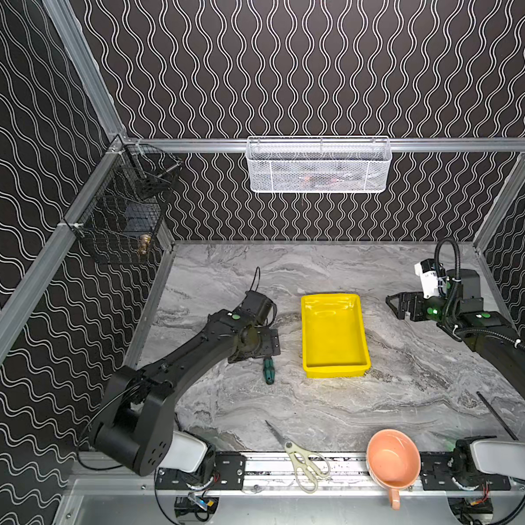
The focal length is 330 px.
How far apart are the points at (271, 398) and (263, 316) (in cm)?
27.2
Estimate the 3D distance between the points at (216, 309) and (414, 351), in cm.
62.3
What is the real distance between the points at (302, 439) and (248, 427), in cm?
13.9
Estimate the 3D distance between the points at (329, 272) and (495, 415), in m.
0.627
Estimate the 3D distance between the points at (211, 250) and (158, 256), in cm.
20.4
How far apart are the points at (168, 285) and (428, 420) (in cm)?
89.7
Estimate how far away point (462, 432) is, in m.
0.819
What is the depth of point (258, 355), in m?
0.788
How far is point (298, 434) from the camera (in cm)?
81.6
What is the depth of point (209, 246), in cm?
122.1
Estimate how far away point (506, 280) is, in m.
1.103
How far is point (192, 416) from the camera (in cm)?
83.8
